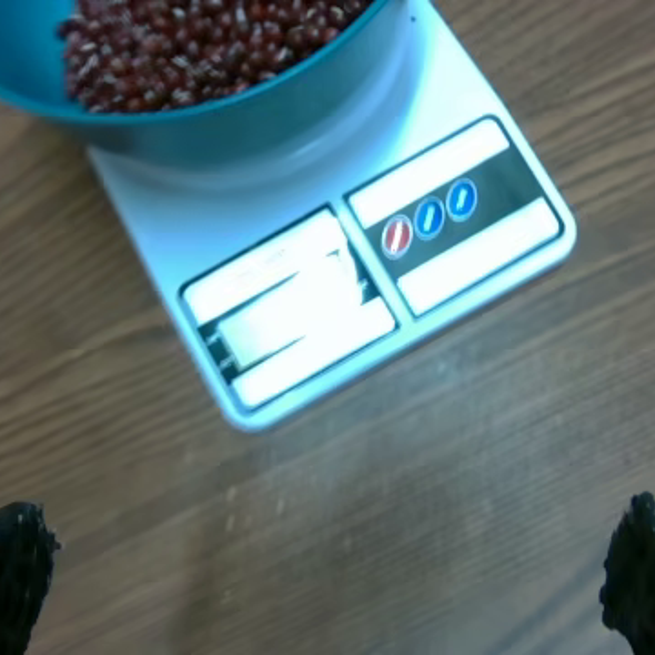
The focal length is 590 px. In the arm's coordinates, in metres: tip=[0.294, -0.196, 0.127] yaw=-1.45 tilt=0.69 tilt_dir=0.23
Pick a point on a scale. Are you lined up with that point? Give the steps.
Scale: at (322, 251)
Spot straight below the gripper: (366, 498)
Gap right in the picture ≈ -0.016 m
Gap up in the picture ≈ 0.092 m
Picture right, in the arm's axes = (cos(yaw), sin(yaw)) = (cos(-1.45), sin(-1.45)) = (0.121, -0.993)
Picture up, in the arm's axes = (-sin(yaw), cos(yaw)) = (0.993, 0.121)
Move = gap right * picture right + gap up * picture up = -0.016 * (0.121, -0.993) + 0.092 * (0.993, 0.121) = (0.089, 0.027) m
New position = tip + move = (0.294, -0.196) + (0.089, 0.027) = (0.383, -0.169) m
Distance to move = sqrt(0.089^2 + 0.027^2) = 0.093 m
Lined up (within 0.02 m)? 0.093 >= 0.02, so no
